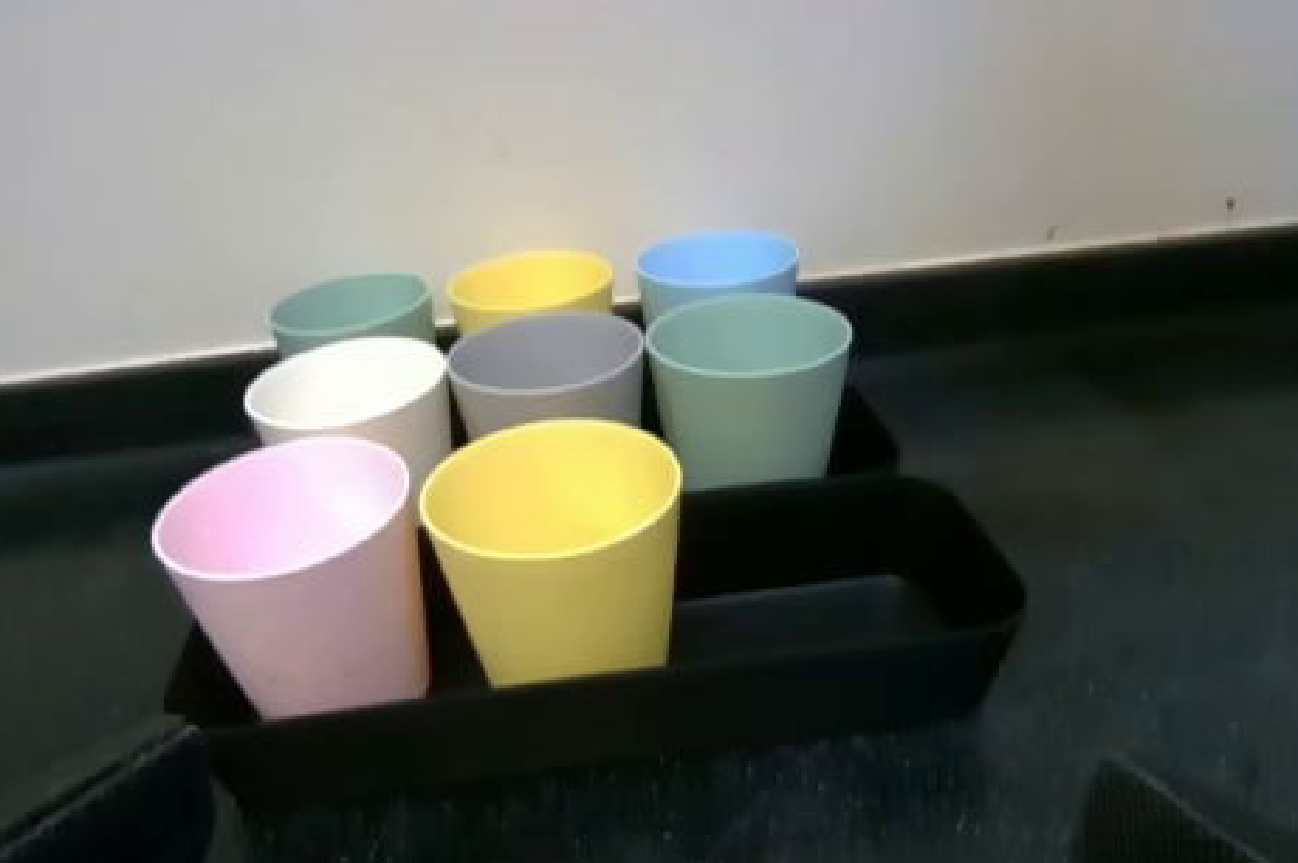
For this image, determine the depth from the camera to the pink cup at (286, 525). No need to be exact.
approx. 30 cm
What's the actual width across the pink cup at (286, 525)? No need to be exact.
approx. 6 cm
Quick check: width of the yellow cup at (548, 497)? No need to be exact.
approx. 6 cm
